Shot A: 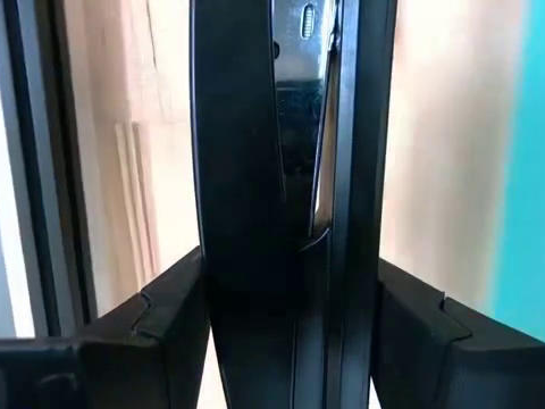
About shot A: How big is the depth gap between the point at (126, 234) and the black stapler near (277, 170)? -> 9.1 centimetres
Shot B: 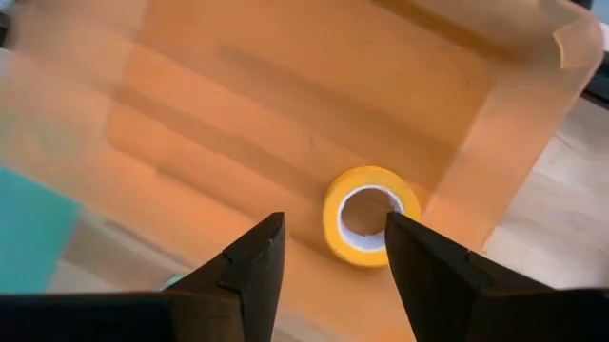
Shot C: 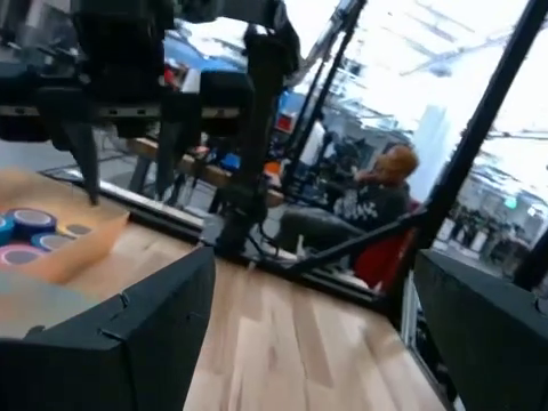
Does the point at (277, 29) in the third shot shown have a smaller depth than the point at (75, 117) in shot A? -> no
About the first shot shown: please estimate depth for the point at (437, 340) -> 6.3 centimetres
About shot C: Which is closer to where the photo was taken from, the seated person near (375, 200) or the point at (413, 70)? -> the seated person near (375, 200)
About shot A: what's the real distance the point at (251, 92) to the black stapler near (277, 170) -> 1.7 centimetres
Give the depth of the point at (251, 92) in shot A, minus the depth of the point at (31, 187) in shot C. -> -51.3 centimetres
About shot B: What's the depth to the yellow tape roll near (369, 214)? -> 21.6 centimetres
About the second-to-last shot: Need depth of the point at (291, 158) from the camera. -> 21.8 centimetres
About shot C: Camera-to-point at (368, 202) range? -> 266.0 centimetres
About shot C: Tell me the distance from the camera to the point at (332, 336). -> 60.4 centimetres
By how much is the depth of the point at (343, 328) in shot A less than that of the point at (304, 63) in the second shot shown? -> 12.7 centimetres
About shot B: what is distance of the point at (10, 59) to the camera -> 22.7 centimetres
